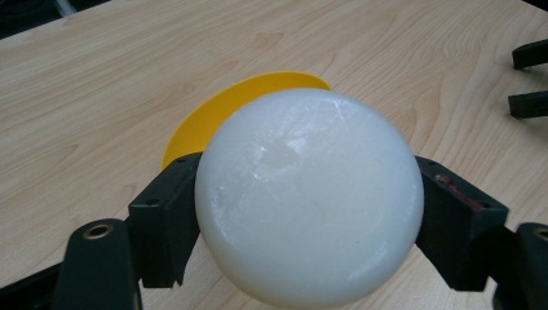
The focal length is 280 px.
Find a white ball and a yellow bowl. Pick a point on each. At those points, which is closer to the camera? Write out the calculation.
White ball: pixel (309, 182), depth ≈ 7.2 cm
Yellow bowl: pixel (197, 128), depth ≈ 18.0 cm
Comparison: 7.2 < 18.0
Answer: white ball
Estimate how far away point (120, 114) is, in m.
0.246
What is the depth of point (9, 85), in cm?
25.7
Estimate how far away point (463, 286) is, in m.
0.072
